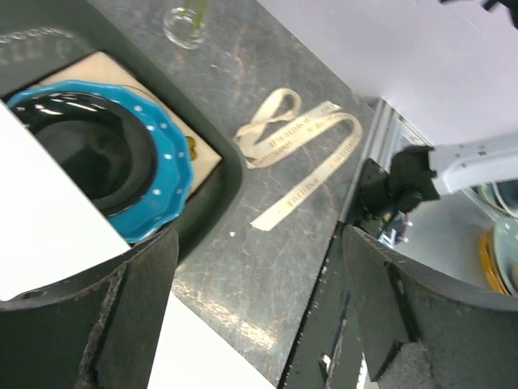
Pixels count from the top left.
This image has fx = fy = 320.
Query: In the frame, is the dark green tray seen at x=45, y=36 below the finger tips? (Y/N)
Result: N
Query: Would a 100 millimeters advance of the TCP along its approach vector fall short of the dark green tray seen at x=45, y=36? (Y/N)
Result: Y
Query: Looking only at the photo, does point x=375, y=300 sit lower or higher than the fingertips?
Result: lower
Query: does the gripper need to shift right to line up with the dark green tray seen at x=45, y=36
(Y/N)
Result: N
